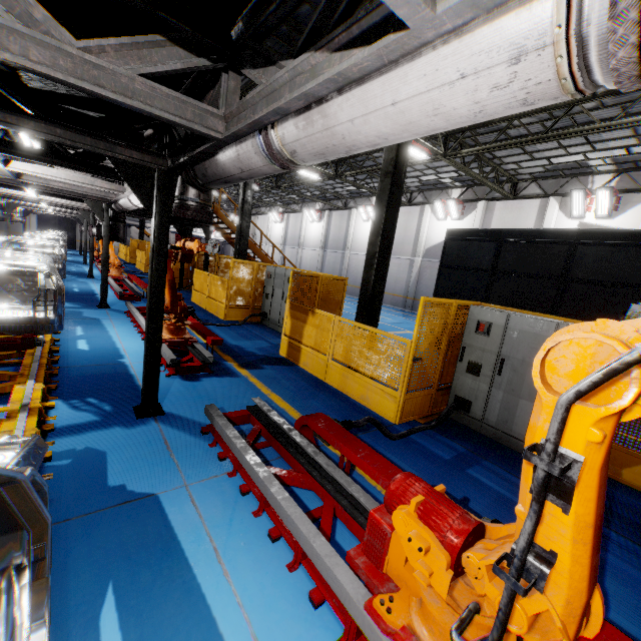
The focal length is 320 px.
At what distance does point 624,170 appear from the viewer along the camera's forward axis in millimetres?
15336

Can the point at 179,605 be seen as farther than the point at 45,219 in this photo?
No

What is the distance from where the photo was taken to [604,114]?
11344 millimetres

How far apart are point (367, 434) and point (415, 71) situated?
471 cm

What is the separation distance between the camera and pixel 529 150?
1503 cm

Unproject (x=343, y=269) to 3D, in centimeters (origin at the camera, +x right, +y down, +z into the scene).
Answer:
(215, -483, 3058)

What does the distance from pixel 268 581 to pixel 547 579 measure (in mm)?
2050

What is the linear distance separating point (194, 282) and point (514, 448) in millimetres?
13373

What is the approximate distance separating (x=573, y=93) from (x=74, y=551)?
4.13 metres

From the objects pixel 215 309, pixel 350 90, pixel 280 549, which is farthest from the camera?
pixel 215 309

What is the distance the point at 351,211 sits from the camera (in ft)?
98.9

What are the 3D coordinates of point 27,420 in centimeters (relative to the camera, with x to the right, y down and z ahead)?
(-343, 117, 376)

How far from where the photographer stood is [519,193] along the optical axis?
18.9 m

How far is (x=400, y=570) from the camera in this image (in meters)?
2.18

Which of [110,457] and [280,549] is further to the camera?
[110,457]

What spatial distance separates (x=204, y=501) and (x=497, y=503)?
11.2ft

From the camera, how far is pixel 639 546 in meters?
3.54

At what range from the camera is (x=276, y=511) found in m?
2.90

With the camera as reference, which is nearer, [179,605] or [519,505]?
[519,505]

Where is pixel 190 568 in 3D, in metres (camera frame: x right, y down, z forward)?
(-1.03, 1.97, 2.55)

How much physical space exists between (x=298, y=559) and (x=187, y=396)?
3535 mm

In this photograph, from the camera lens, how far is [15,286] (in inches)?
293

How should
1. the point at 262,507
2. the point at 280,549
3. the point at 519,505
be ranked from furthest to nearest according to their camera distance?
the point at 262,507
the point at 280,549
the point at 519,505
